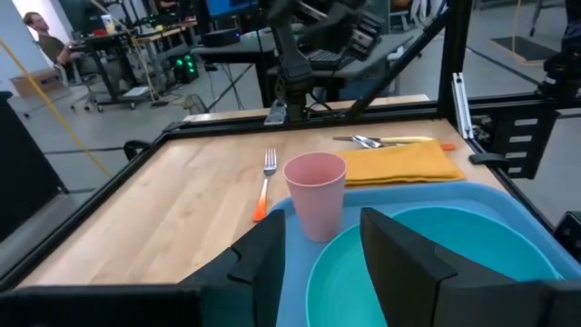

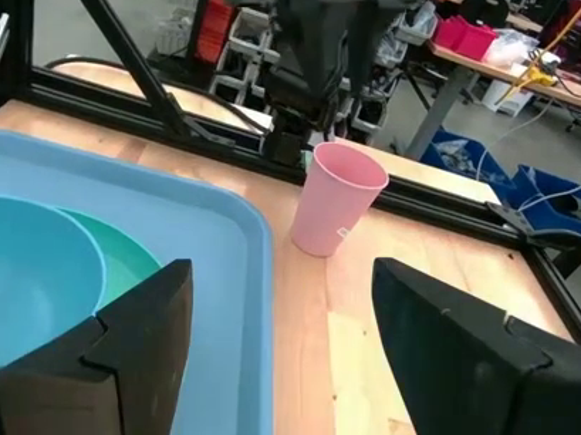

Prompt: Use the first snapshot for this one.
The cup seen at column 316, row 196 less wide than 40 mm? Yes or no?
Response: No

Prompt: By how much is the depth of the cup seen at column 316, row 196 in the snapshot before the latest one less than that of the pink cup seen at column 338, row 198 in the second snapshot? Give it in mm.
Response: 87

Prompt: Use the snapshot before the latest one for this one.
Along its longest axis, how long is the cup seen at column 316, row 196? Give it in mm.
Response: 125

